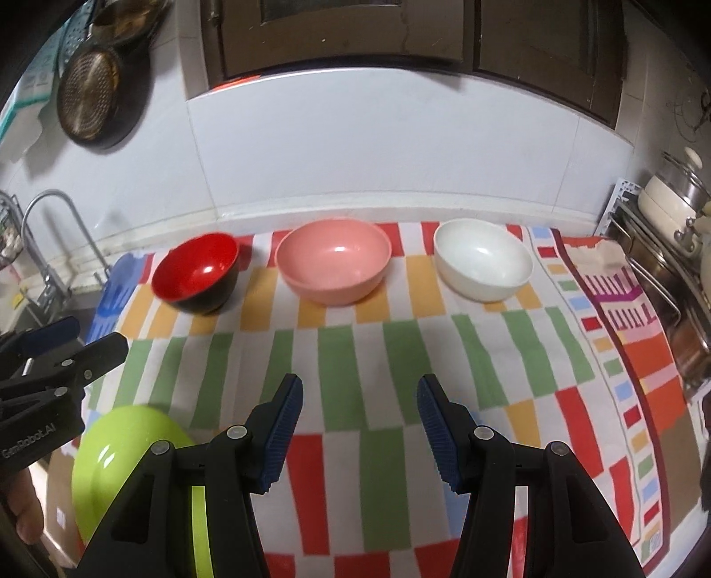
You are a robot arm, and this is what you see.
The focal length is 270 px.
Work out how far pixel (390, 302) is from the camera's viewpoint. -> 31.1 centimeters
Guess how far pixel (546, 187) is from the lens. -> 35.5 centimeters
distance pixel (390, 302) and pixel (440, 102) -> 27.2 centimeters
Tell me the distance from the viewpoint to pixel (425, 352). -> 26.6 centimeters
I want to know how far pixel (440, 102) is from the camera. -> 27.0 centimeters
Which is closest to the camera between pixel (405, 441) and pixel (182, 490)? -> pixel (182, 490)
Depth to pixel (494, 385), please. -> 23.7 centimeters
